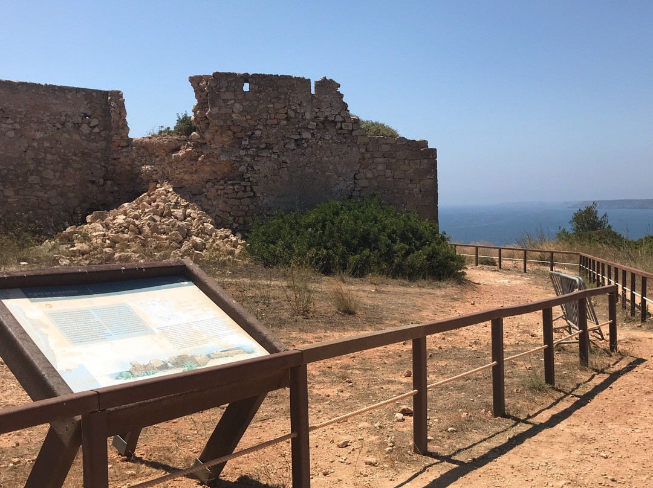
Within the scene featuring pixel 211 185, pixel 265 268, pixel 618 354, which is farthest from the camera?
pixel 211 185

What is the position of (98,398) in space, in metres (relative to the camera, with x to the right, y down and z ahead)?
(-0.91, 0.62, 2.27)

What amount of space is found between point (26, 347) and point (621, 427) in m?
4.29

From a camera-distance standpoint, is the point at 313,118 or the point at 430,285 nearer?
the point at 430,285

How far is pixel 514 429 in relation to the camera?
177 inches

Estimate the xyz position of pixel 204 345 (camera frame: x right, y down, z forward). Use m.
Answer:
(-0.69, 0.57, 3.20)

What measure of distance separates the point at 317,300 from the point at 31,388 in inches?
271

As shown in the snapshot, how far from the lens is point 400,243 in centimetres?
1278

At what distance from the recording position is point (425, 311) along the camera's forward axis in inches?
372

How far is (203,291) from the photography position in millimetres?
3744

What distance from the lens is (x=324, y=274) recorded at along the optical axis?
12.6 meters

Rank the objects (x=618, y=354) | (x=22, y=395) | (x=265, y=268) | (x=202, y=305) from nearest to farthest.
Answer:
1. (x=202, y=305)
2. (x=22, y=395)
3. (x=618, y=354)
4. (x=265, y=268)

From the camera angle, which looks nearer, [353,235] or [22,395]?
[22,395]

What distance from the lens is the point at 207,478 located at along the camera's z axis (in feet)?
11.9

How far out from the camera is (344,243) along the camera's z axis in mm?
12758

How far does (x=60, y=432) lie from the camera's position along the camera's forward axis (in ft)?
8.19

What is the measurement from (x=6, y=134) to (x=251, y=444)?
11680 mm

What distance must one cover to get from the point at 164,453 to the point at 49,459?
5.28 feet

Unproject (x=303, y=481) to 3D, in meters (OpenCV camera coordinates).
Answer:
(-0.12, 1.29, 3.08)

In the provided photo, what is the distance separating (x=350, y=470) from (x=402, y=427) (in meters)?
0.91

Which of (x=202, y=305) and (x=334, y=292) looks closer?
(x=202, y=305)

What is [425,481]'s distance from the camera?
3.58 m

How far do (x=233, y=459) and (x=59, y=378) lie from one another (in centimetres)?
192
